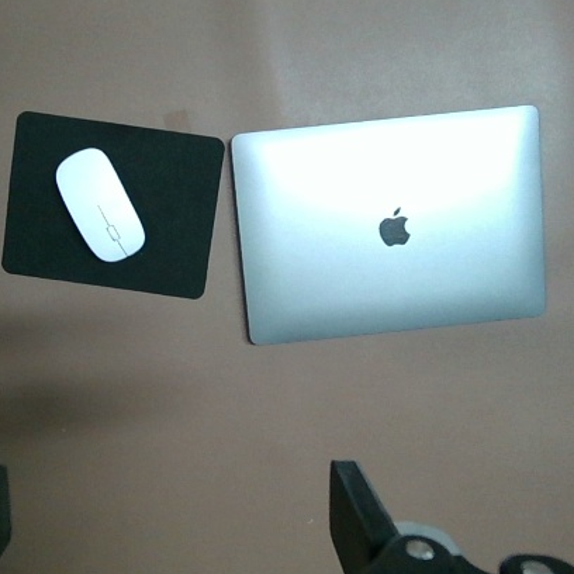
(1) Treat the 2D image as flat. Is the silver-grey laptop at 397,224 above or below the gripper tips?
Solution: above
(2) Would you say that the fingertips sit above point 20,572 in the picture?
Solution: yes
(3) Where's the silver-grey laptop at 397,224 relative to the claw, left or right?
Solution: right
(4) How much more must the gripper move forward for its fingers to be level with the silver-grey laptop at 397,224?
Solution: 15.1 inches
